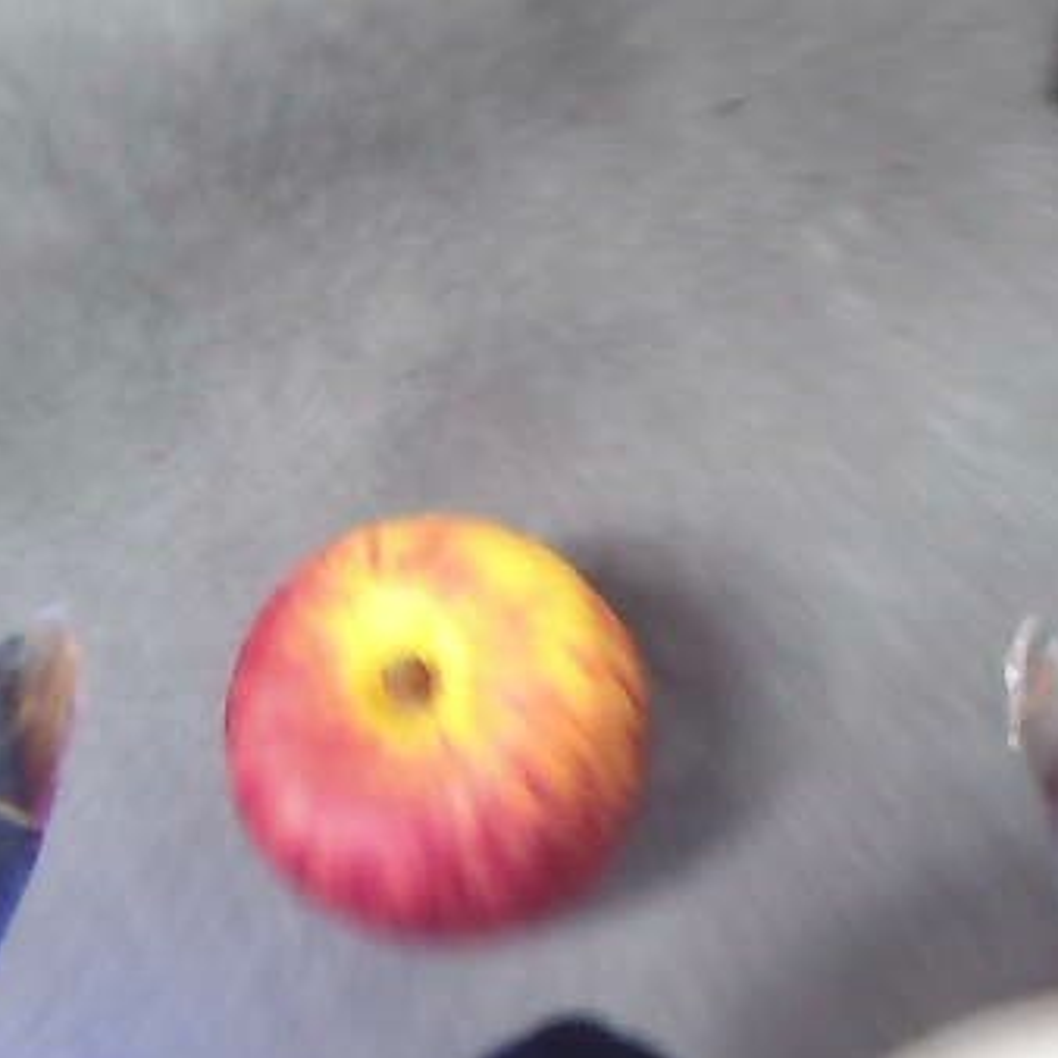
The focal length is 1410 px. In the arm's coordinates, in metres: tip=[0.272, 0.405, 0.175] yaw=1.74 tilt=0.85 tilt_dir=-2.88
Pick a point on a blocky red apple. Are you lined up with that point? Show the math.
Blocky red apple: at (436, 724)
Going straight down, the gripper lands at: (608, 850)
Offset right in the picture ~ -0.027 m
Offset up in the picture ~ 0.017 m
Picture right, in the arm's axes = (cos(yaw), sin(yaw)) = (cos(1.74), sin(1.74)) = (-0.168, 0.986)
Picture up, in the arm's axes = (-sin(yaw), cos(yaw)) = (-0.986, -0.168)
Move = offset right * picture right + offset up * picture up = -0.027 * (-0.168, 0.986) + 0.017 * (-0.986, -0.168) = (-0.012, -0.029) m
Goal = tip + move = (0.272, 0.405) + (-0.012, -0.029) = (0.260, 0.376) m
Length of the move = sqrt((-0.012)**2 + (-0.029)**2) = 0.031 m
Lined up (within 0.02 m)? 0.031 >= 0.02, so no
